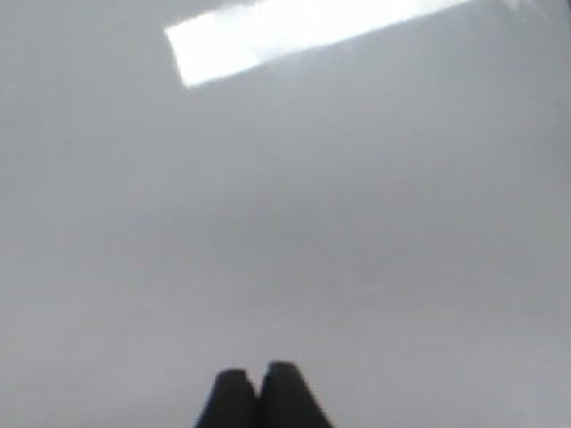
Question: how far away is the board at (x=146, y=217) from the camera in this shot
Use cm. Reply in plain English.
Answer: The depth is 23.6 centimeters.

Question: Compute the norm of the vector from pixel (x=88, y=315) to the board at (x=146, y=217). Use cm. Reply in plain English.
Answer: Estimated: 3.5 centimeters.

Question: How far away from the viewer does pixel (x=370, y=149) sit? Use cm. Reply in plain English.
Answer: 22.7 centimeters from the camera.

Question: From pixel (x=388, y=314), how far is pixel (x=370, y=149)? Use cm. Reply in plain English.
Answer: I'd say 4.8 centimeters.

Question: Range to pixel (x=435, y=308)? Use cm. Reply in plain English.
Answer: About 21.6 centimeters.

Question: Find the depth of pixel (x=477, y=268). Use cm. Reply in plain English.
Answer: Estimated at 21.6 centimeters.

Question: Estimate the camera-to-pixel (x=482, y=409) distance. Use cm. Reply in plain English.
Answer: It's roughly 20.7 centimeters from the lens.

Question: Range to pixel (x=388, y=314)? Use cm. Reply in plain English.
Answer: Roughly 21.8 centimeters.

